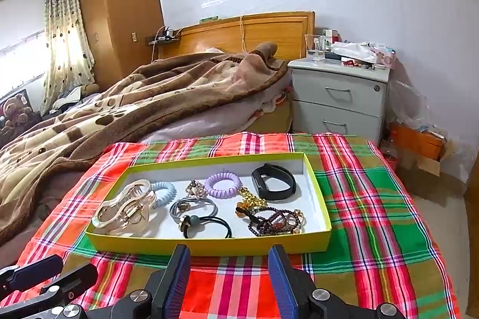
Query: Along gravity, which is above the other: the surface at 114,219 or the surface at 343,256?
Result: the surface at 114,219
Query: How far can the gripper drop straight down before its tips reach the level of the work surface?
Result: 3.6 inches
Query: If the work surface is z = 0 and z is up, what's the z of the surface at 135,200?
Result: 1.5 inches
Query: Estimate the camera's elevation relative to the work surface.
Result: 7.9 inches
